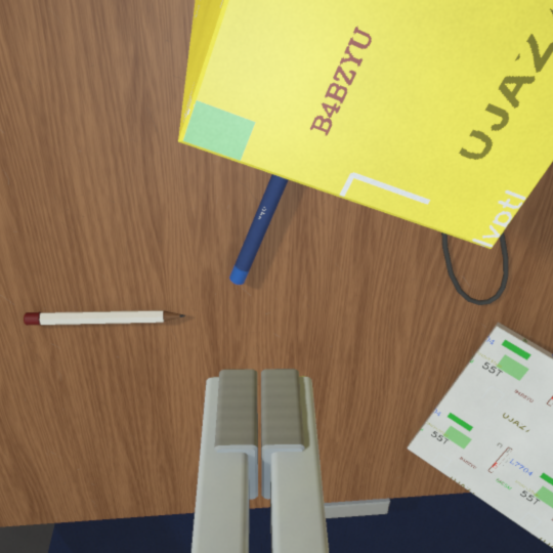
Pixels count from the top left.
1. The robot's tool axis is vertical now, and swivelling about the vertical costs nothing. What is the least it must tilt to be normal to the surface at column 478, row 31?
Roughly 0°.
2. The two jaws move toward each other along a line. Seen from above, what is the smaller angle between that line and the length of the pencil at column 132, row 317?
Roughly 2°.
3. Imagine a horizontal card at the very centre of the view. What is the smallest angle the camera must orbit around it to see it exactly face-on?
Roughly 35°.
